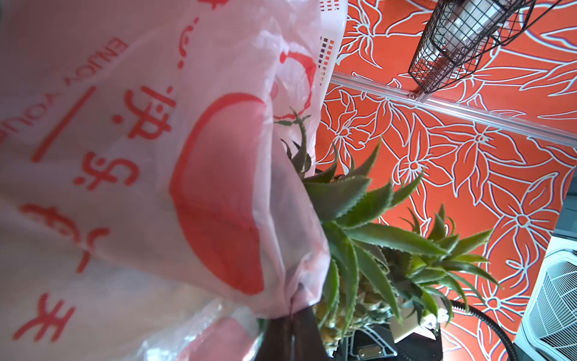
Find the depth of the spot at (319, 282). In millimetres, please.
about 82 millimeters

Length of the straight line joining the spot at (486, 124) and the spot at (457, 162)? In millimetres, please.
about 159 millimeters

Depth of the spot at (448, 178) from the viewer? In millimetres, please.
about 753 millimeters

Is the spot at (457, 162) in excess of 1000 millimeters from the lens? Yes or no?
no

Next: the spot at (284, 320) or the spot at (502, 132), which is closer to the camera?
the spot at (284, 320)

